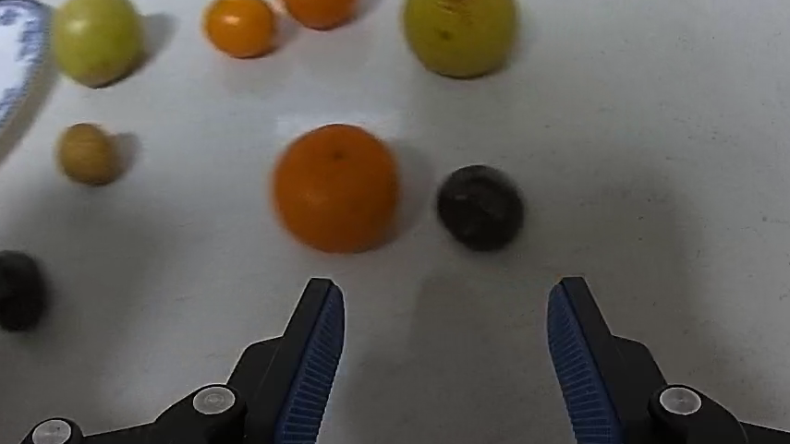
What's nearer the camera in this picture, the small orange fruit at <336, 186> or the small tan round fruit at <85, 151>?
the small orange fruit
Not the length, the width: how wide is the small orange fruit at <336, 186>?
roughly 4.0 centimeters
